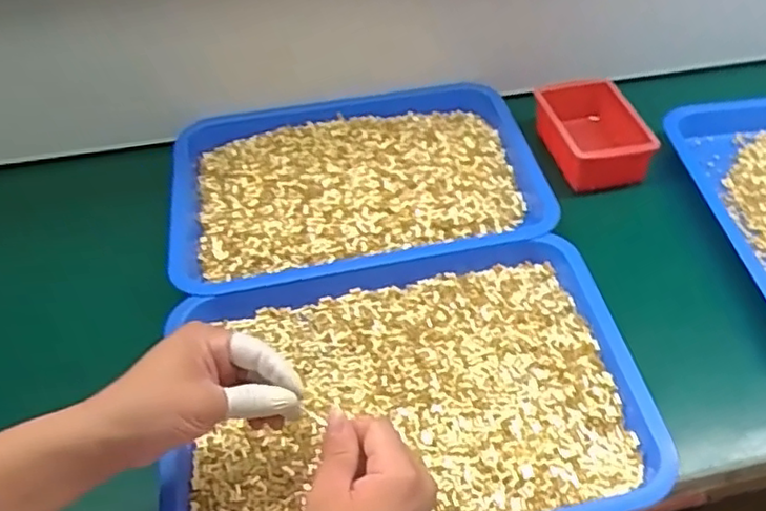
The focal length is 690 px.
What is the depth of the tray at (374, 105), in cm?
75.7
